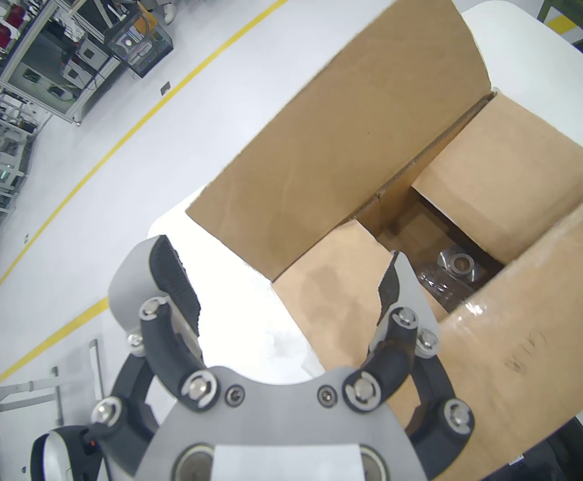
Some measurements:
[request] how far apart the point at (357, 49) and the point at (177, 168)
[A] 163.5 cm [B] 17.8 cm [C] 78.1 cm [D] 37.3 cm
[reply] A
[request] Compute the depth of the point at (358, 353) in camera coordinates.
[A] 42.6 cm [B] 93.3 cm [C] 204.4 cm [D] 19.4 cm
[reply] D
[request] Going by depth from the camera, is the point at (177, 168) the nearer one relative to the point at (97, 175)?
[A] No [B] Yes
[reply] B
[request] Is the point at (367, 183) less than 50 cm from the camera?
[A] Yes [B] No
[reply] A
